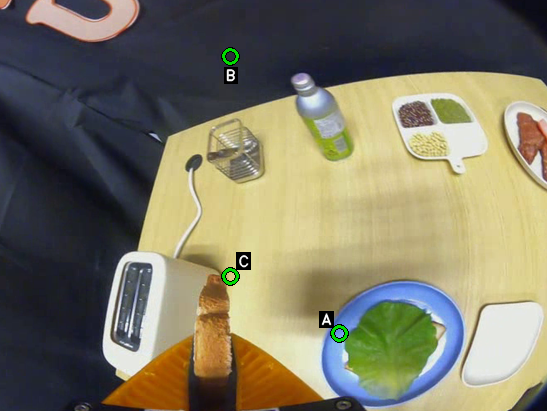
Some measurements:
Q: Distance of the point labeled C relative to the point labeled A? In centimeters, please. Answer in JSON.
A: {"result_cm": 23.9}
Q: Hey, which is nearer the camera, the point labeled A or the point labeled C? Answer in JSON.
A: {"result": "point labeled A"}
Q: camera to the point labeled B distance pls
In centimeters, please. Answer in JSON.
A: {"result_cm": 58.7}
